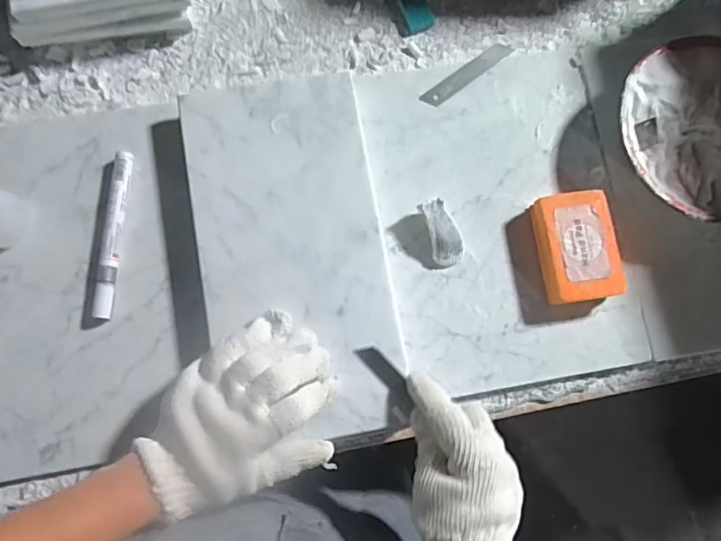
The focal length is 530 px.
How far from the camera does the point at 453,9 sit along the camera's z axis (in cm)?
53.9

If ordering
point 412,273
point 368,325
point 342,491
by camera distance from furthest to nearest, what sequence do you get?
1. point 342,491
2. point 412,273
3. point 368,325

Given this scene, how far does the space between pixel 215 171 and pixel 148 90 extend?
0.421 ft

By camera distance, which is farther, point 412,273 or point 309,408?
point 412,273

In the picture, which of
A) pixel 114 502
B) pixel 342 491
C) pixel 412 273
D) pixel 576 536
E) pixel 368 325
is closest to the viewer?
pixel 114 502

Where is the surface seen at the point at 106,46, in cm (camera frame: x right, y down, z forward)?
(-24.2, -21.4, 50.9)

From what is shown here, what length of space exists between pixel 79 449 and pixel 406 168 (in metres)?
0.366

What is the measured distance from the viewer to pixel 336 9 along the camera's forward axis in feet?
1.736

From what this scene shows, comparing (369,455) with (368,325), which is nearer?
(368,325)

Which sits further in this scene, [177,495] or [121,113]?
[121,113]

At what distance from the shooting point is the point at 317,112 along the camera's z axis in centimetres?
46.6

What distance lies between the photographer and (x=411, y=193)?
1.591 feet

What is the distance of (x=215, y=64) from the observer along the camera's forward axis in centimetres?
51.2

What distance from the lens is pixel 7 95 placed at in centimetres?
49.7

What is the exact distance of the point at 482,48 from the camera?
0.531 metres

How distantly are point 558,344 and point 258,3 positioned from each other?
16.97 inches

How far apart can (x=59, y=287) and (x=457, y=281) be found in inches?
13.53

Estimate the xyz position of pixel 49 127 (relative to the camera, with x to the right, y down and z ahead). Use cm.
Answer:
(-28.2, -12.9, 48.3)

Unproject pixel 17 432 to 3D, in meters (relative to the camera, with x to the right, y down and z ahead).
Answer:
(-0.278, 0.131, 0.433)

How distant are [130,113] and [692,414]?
4.481 ft

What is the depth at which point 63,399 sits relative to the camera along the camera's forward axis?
44.0cm

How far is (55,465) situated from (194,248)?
20.8cm

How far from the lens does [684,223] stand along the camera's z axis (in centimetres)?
49.3
